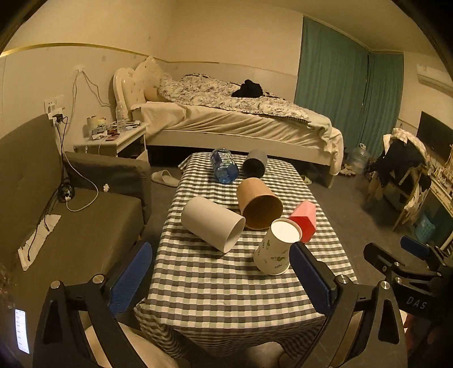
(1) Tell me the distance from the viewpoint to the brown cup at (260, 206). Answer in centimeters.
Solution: 39.7 cm
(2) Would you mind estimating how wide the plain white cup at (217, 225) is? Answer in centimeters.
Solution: 6.6 cm
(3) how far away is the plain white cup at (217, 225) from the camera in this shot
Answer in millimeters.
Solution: 278 mm
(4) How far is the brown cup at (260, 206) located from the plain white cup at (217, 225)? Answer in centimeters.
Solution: 15.5 cm
